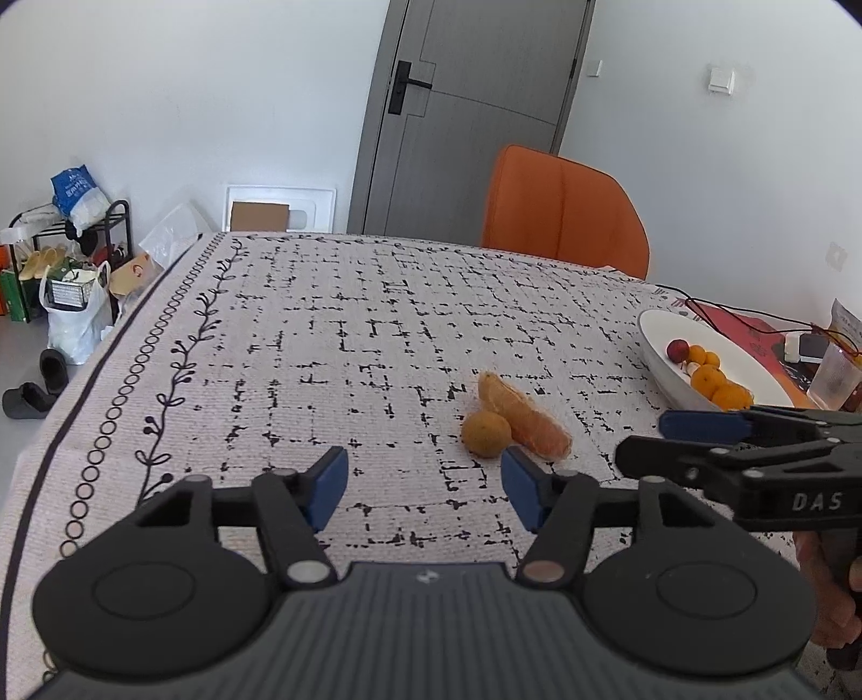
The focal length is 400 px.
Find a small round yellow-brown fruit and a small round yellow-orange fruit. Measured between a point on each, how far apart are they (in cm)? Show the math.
Small round yellow-brown fruit: pixel (486, 433), depth ~ 21.0 cm
Small round yellow-orange fruit: pixel (707, 377), depth ~ 29.6 cm
Offset in the image plane ~ 22.1 cm
Depth offset = 29.6 - 21.0 = 8.6 cm
Distance = sqrt(offset in the image plane**2 + depth offset**2) = sqrt(22.1**2 + 8.6**2) = 23.7 cm
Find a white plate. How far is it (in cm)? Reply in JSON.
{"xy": [660, 327], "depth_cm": 37.1}
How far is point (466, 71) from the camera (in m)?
1.330
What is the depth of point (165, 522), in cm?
7.2
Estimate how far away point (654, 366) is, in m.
0.301
